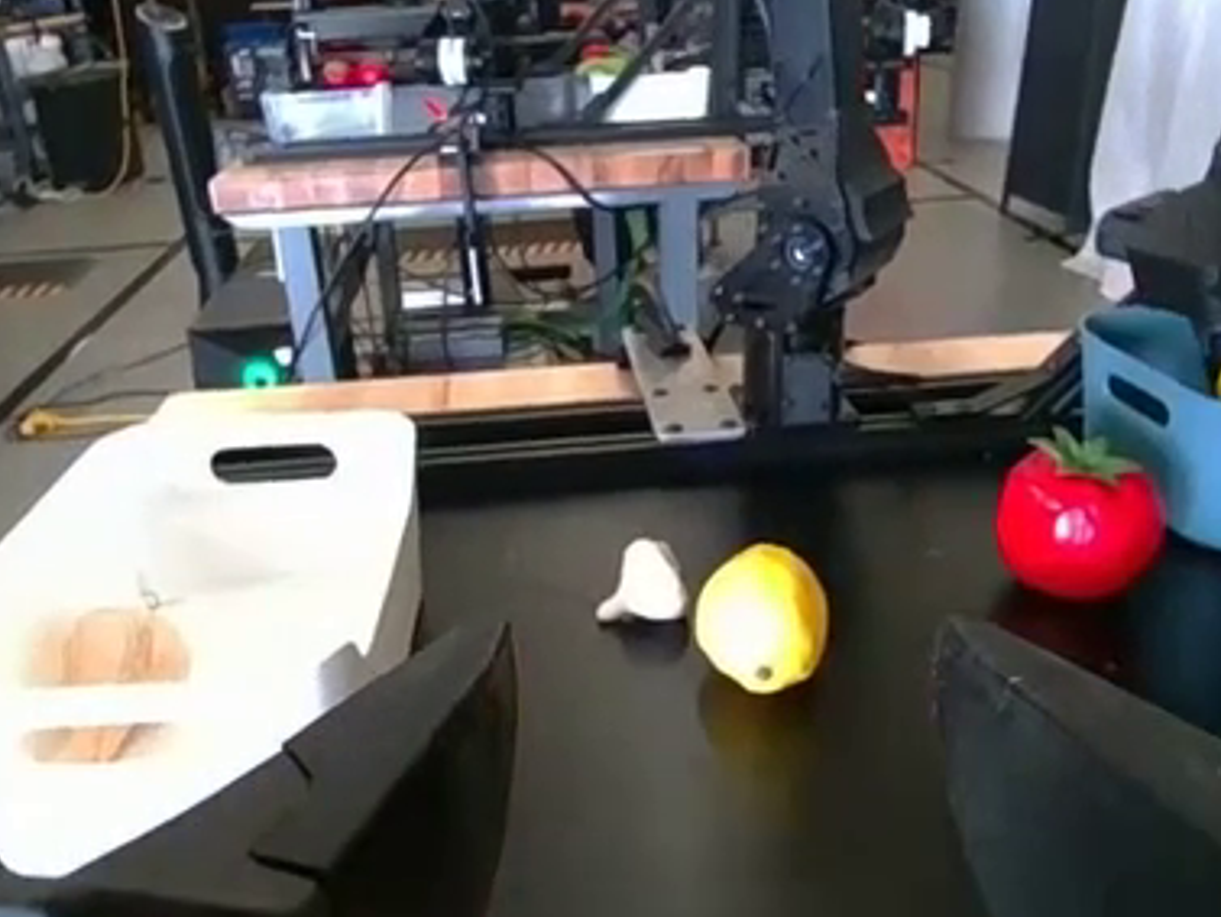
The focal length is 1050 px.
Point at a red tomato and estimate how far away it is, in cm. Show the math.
Location: (1076, 513)
Edges: (1018, 464), (1133, 579)
Apparent span = √((1133 − 1018)² + (579 − 464)²) = 163 px
Physical span ≈ 6.7 cm
Distance = focal length × physical span ÷ apparent span = 1050 × 6.7 ÷ 163 = 43.2 cm
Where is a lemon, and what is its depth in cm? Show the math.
Location: (759, 614)
Edges: (717, 571), (815, 670)
Apparent span = √((815 − 717)² + (670 − 571)²) = 139 px
Physical span ≈ 5.3 cm
Distance = focal length × physical span ÷ apparent span = 1050 × 5.3 ÷ 139 = 40.0 cm
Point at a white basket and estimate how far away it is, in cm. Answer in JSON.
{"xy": [270, 562], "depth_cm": 48.8}
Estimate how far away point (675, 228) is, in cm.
162.4
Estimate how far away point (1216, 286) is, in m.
0.413
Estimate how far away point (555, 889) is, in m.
0.333
